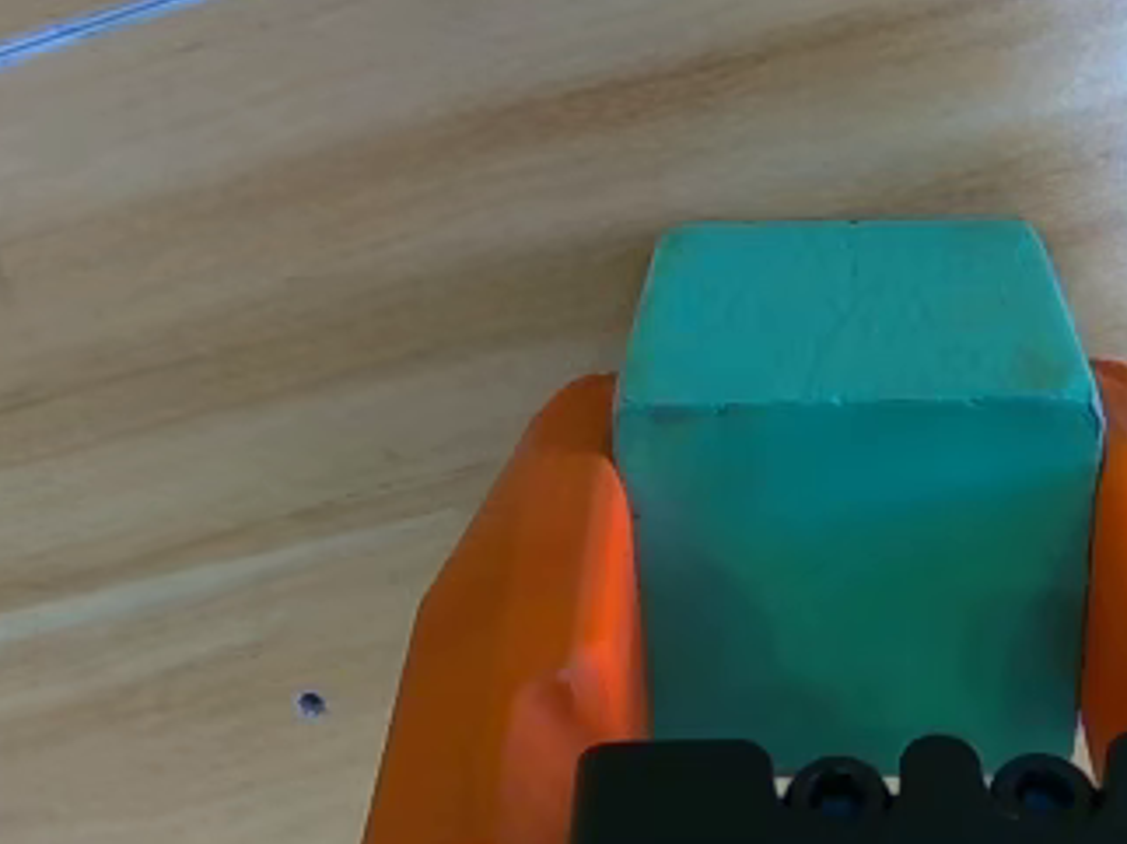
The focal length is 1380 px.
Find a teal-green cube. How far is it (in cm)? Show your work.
Pixel: (855, 439)
Edges: (633, 500), (1094, 488)
Span in pixels = sqrt((1094 - 633)^2 + (500 - 488)^2) = 461 px
Actual span: about 3.9 cm
Distance from the camera = focal length * actual span / span in pixels = 1380 * 3.9 / 461 = 11.7 cm
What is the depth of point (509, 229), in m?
0.150
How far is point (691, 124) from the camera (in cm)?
14.4
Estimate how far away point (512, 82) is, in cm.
14.3
